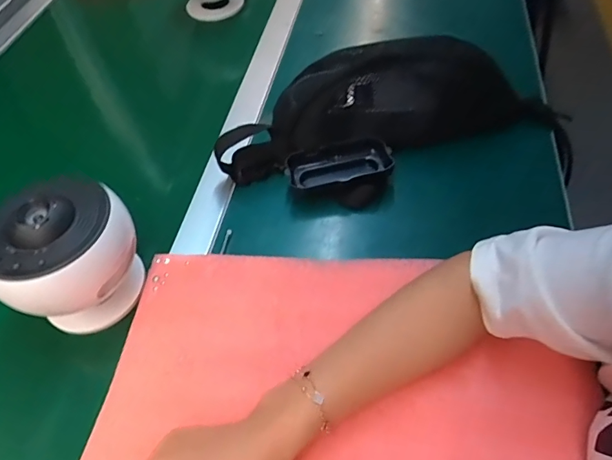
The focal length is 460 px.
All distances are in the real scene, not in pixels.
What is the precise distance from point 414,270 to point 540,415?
0.15m

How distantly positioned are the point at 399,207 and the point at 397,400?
210 millimetres

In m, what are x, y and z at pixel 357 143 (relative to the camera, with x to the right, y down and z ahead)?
(0.057, -0.095, 0.502)

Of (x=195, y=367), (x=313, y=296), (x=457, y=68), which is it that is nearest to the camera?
(x=195, y=367)

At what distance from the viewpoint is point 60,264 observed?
342mm

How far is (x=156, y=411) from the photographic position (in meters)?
0.36

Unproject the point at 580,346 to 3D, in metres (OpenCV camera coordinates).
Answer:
(0.179, 0.076, 0.300)

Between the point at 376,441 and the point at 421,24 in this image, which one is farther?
the point at 421,24

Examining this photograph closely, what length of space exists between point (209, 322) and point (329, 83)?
0.947 ft

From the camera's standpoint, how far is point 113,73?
1089 mm

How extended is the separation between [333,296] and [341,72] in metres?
0.25

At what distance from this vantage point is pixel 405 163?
19.65 inches

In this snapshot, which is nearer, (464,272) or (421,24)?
(464,272)

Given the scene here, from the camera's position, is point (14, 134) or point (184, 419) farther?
point (14, 134)

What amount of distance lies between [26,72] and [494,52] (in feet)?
3.77

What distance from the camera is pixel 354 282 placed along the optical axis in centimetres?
41.7

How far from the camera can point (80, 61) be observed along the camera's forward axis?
1.06 meters

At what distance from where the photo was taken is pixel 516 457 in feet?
1.07

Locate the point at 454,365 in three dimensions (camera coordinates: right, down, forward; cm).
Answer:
(11.4, 10.4, 35.4)

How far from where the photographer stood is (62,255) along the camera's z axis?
0.34 metres

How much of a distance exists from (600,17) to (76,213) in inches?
39.59

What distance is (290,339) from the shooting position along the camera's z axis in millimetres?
389

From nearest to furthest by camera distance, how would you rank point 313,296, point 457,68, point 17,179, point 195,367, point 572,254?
1. point 572,254
2. point 195,367
3. point 313,296
4. point 457,68
5. point 17,179
